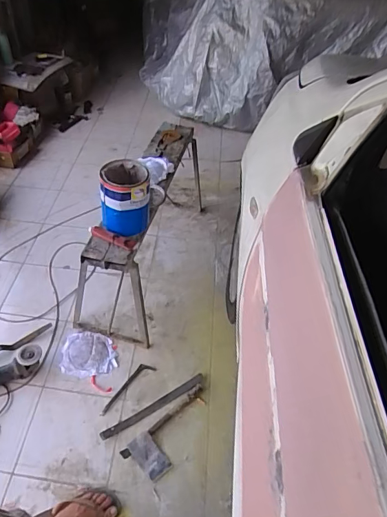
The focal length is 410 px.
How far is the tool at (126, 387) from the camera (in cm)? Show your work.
Edges: (101, 415), (155, 367)
Real size across the line of sight ≈ 26.5 cm
Size in pixels = √((155 − 101)² + (415 − 367)²) = 72 px
Depth = focal length × real size / size in pixels = 410 × 26.5 / 72 = 150.9 cm
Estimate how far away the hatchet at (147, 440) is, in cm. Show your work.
Edges: (124, 458), (202, 385)
Real size across the line of sight ≈ 36.1 cm
Size in pixels = √((202 − 124)² + (458 − 385)²) = 107 px
Depth = focal length × real size / size in pixels = 410 × 36.1 / 107 = 138.3 cm
